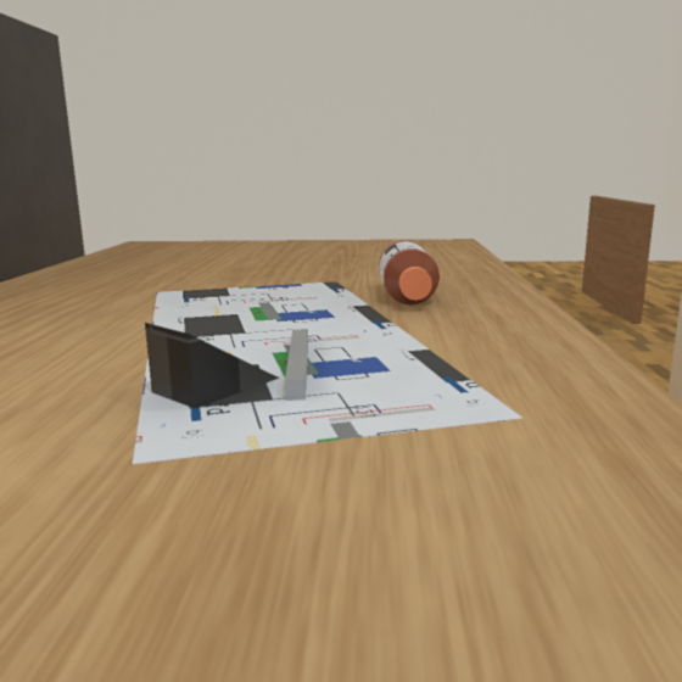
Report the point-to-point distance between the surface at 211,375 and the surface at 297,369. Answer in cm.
5.5 cm

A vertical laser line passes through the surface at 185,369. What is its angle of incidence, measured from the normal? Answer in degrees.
90°

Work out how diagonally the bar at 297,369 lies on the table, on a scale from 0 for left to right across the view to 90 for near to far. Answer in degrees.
88°

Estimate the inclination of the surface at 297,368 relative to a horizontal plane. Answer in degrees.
0°

